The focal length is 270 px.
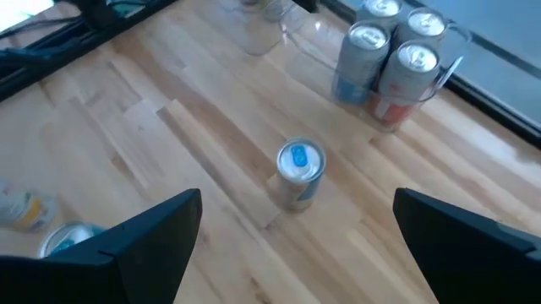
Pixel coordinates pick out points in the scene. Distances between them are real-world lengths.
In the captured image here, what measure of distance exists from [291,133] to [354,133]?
0.342 feet

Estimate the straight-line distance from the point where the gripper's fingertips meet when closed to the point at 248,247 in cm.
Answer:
30.2

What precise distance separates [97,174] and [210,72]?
262 millimetres

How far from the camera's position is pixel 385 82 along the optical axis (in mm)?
386

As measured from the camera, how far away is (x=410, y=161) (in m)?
0.428

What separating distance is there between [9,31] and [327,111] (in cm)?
69.3

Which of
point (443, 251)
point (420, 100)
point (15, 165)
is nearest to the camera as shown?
point (443, 251)

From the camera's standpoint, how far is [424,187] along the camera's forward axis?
1.347 feet

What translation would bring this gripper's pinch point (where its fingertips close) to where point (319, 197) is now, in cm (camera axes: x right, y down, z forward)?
(5.5, 4.8, 30.1)

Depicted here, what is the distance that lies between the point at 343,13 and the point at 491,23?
1719 millimetres

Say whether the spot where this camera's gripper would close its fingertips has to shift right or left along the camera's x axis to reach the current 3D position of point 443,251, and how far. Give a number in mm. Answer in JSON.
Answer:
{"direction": "right", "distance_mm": 39}

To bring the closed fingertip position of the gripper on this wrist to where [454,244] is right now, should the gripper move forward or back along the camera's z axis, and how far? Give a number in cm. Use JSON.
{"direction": "back", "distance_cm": 3.3}

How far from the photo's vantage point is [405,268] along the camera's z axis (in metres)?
0.365

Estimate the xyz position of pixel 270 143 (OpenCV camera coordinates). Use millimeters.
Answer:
(-9, -16, 450)

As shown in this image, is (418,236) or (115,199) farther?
(115,199)

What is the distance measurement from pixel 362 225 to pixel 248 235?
16.2cm

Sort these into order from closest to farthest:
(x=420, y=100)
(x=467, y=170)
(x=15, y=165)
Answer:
(x=420, y=100) < (x=467, y=170) < (x=15, y=165)

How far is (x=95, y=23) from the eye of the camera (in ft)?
1.752

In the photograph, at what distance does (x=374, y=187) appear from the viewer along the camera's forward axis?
0.413 m

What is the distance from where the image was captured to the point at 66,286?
4.6 cm

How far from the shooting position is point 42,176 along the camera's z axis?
44.0 cm

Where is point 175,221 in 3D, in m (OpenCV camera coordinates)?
(-0.030, 0.021, 0.083)

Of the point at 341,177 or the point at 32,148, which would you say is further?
the point at 32,148

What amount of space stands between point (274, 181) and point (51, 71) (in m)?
0.493

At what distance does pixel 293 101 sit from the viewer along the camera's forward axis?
48.3 cm

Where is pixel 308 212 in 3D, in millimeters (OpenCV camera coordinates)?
(48, 87, 401)
